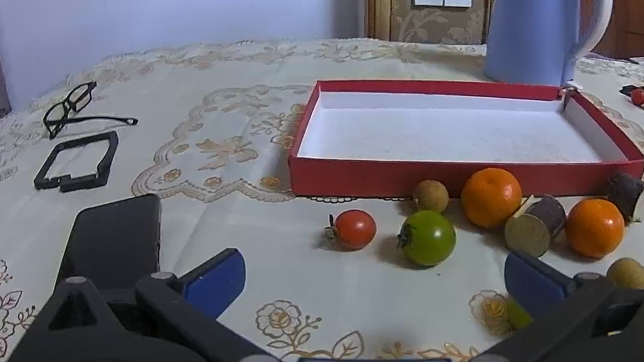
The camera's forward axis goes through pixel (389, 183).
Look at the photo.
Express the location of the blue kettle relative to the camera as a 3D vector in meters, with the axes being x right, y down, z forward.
0.231, -0.160, 0.522

